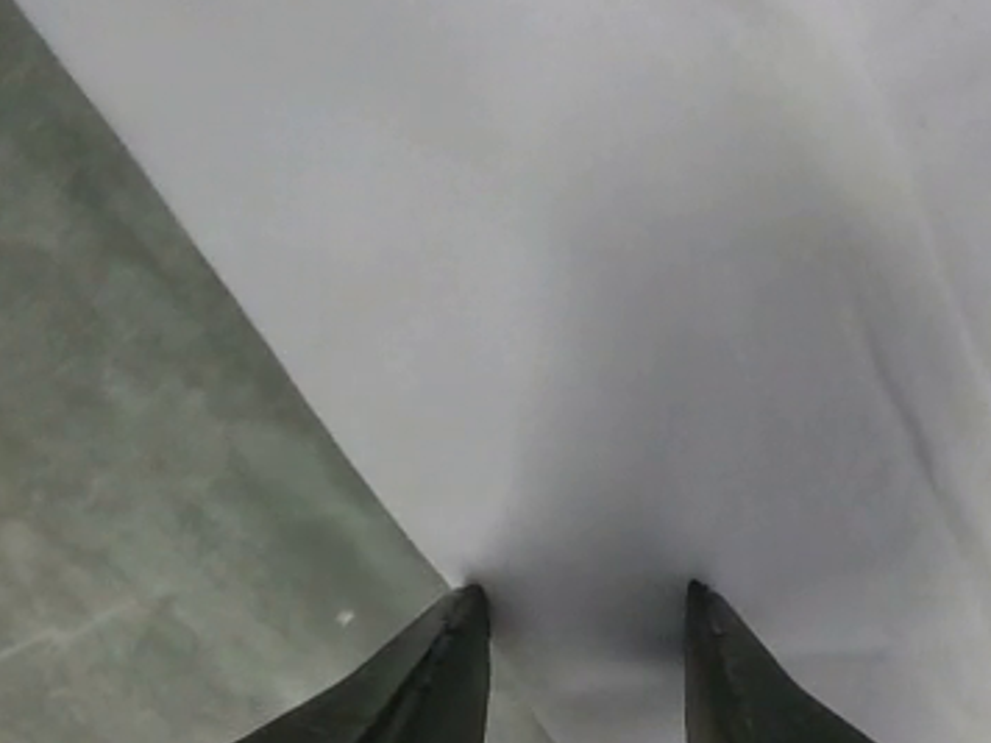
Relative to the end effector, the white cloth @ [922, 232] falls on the right.
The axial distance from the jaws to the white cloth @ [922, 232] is 0.7 inches.
